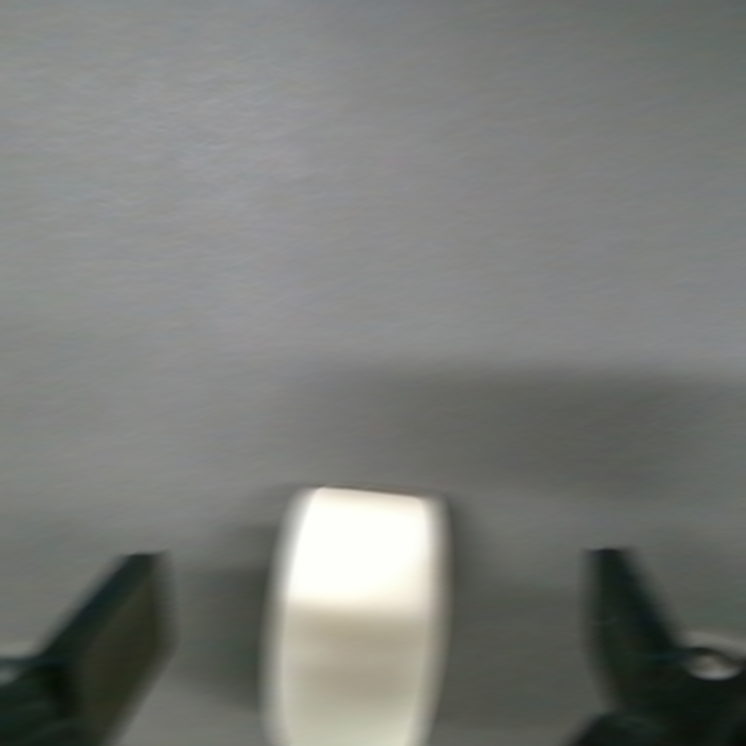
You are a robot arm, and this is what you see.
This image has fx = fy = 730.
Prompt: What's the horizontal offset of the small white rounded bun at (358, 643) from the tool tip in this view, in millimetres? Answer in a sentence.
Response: The lateral shift required before the jaws line up with the small white rounded bun at (358, 643) is 5 mm left.

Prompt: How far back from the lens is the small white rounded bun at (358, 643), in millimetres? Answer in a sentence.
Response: The scene depth at the small white rounded bun at (358, 643) is 163 mm.

